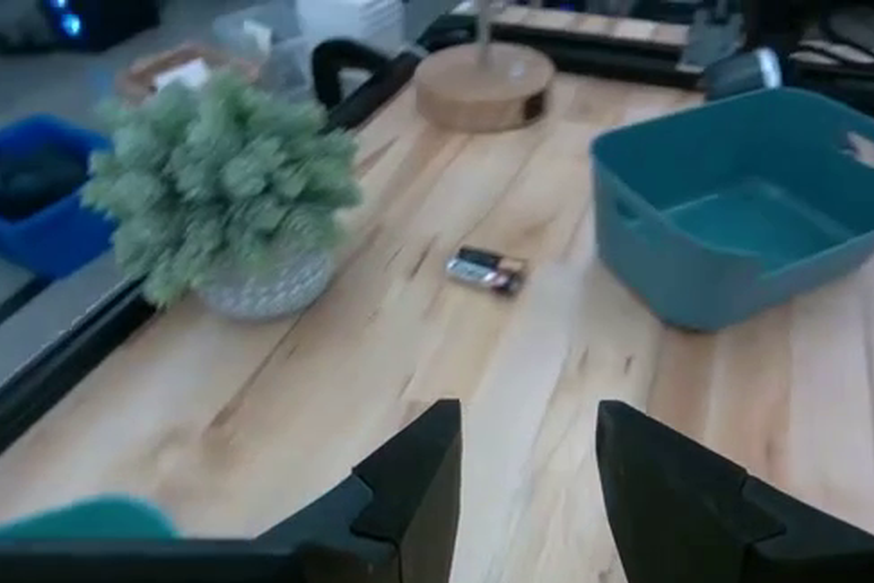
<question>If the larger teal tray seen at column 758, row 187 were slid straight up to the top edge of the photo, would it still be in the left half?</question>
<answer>no</answer>
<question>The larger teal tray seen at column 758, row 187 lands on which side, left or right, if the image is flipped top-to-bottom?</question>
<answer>right</answer>
